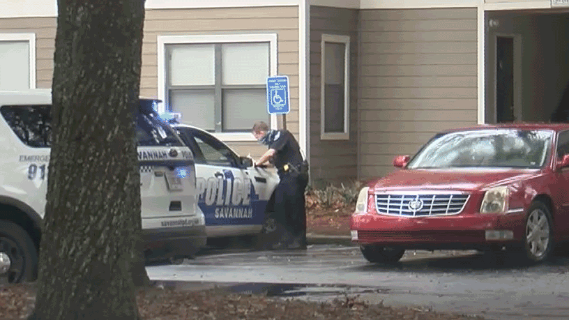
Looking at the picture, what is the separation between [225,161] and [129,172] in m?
11.6

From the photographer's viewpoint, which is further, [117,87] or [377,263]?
[377,263]

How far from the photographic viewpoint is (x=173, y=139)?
15765 millimetres

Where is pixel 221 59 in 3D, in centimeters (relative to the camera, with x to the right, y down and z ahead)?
(-100, -160, 2887)

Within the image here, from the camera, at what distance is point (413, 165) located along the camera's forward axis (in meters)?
20.8

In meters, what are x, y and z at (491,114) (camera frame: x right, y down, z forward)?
(3.39, -0.74, 29.90)

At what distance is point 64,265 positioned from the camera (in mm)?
9720

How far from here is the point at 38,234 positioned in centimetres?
1460

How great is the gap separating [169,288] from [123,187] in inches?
150

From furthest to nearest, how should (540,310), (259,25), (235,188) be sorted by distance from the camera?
1. (259,25)
2. (235,188)
3. (540,310)

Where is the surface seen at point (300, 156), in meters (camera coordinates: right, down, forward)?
(0.19, -0.04, 22.61)

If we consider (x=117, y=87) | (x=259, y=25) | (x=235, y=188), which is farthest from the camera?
(x=259, y=25)

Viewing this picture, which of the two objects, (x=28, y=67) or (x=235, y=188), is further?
(x=28, y=67)

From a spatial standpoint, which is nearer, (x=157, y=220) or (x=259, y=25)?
(x=157, y=220)

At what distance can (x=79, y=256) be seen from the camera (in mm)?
9677

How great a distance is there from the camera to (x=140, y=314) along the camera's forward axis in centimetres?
1081

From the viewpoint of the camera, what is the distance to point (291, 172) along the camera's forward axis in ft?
73.4

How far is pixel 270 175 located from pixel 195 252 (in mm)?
6529

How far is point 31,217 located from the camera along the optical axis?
14611 millimetres

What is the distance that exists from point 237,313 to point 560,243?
9023mm

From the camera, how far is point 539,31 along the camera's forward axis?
106 feet

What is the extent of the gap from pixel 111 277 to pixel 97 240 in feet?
0.74

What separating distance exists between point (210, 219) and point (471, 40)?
34.7 feet
